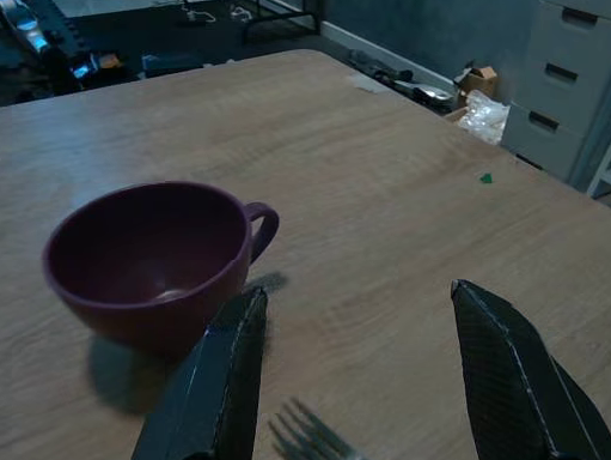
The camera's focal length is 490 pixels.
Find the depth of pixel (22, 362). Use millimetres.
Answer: 267
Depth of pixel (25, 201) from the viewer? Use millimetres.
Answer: 387
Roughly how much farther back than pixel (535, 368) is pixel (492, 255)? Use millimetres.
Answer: 252
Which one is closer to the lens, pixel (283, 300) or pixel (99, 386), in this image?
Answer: pixel (99, 386)
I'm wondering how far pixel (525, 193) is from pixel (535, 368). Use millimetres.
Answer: 342
